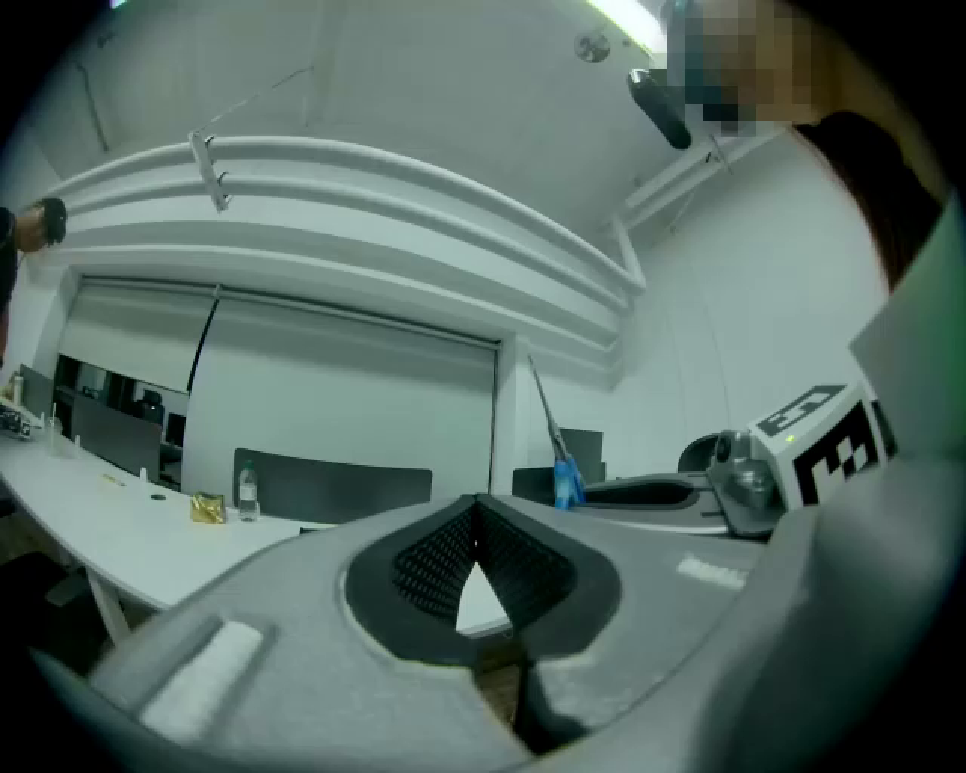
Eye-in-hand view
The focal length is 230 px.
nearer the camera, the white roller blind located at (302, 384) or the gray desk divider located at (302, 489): The gray desk divider.
